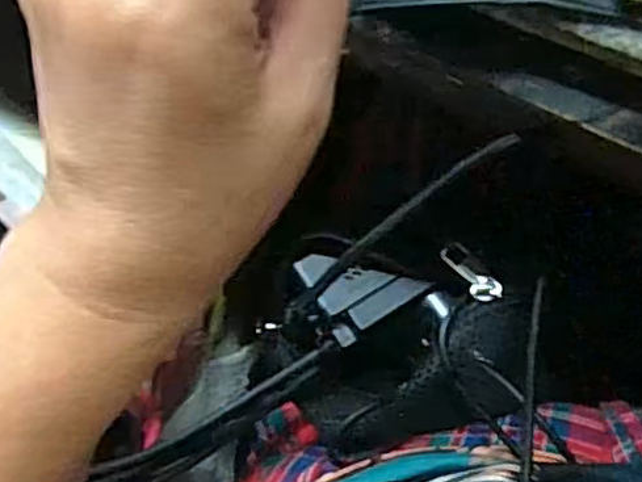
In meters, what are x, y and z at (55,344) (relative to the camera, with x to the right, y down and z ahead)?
(-0.064, 0.026, 0.214)

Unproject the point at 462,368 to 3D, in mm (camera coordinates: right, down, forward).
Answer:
(67, 60, 358)

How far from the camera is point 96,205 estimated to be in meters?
0.201

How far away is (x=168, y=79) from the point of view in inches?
6.88

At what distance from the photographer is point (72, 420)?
0.227 metres

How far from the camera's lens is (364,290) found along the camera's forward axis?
0.378 m

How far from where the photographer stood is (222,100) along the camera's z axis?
0.594ft

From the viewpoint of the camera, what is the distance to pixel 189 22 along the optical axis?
0.558ft

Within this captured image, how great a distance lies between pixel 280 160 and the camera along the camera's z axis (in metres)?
0.200

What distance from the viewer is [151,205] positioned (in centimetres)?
19.4

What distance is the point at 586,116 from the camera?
26.0cm

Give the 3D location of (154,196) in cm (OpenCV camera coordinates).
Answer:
(-3.7, -1.0, 19.3)
